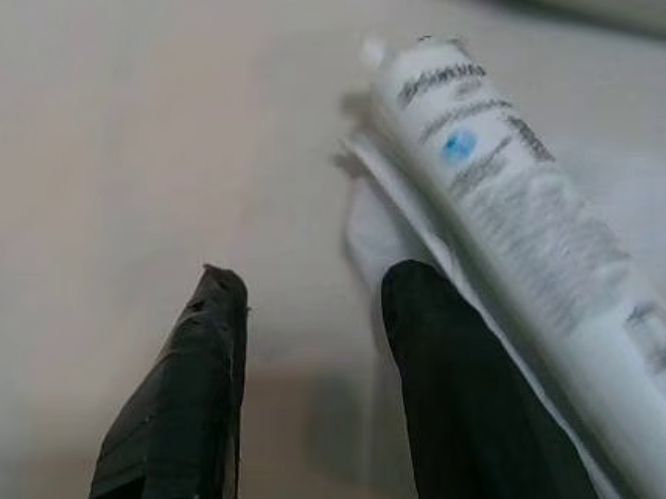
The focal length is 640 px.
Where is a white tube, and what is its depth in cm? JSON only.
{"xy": [658, 418], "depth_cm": 8.0}
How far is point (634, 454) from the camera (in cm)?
8.1
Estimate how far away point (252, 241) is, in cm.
12.5
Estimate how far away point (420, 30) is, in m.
0.137
